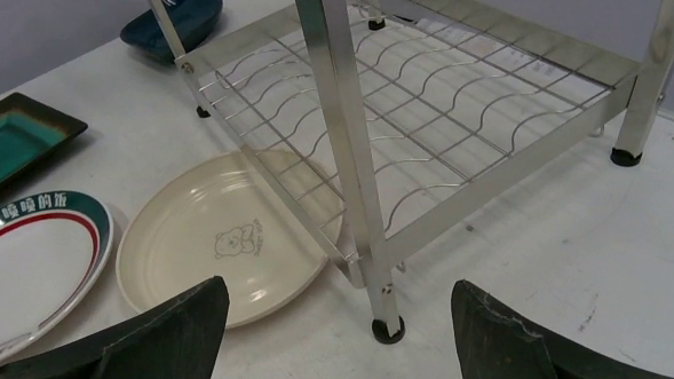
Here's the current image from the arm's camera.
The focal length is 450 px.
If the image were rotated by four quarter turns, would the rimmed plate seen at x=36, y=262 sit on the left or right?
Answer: left
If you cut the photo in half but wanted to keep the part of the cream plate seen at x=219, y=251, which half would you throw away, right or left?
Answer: right
